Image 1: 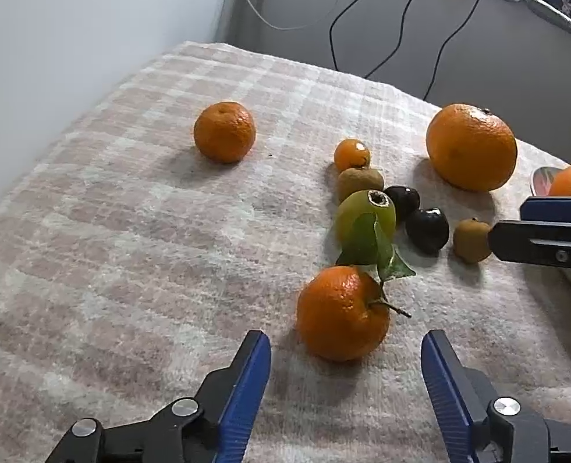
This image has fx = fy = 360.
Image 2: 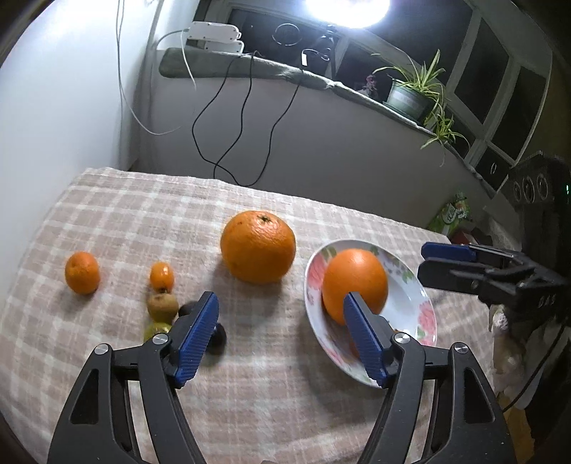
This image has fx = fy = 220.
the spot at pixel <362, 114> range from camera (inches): 20.0
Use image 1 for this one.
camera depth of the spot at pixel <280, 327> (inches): 5.8
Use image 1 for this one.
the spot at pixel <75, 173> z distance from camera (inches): 7.6
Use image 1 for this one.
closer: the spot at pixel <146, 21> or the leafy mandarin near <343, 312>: leafy mandarin near <343, 312>
